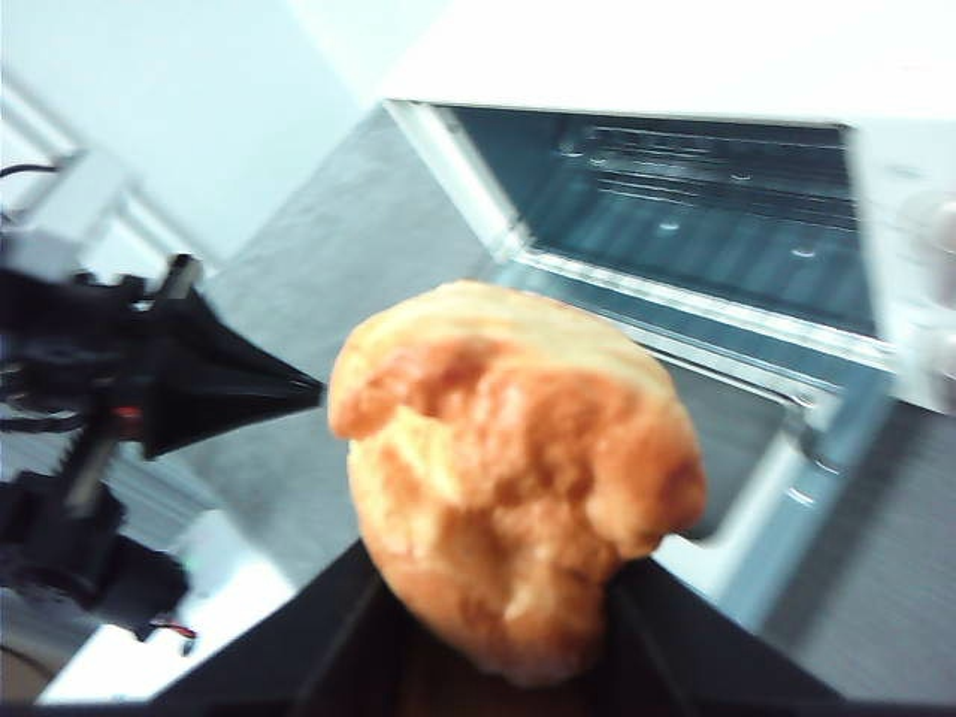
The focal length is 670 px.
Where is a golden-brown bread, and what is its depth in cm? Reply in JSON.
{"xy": [508, 450], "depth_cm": 8.0}
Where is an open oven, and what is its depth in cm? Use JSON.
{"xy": [702, 179], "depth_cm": 47.9}
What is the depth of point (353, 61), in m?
1.479
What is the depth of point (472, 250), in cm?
63.3
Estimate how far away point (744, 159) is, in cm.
44.8
